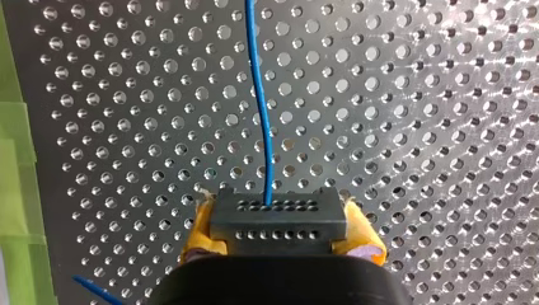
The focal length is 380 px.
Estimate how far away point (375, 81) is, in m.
0.267
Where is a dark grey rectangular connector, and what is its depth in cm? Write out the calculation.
Pixel: (294, 226)
Opposite edges: (210, 221), (345, 221)
Apparent span = 345 - 210 = 135 px
True span ≈ 4.1 cm
Depth = focal length × true span / apparent span = 380 × 4.1 / 135 = 11.5 cm
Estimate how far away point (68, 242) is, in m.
0.311
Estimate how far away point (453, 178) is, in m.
0.281
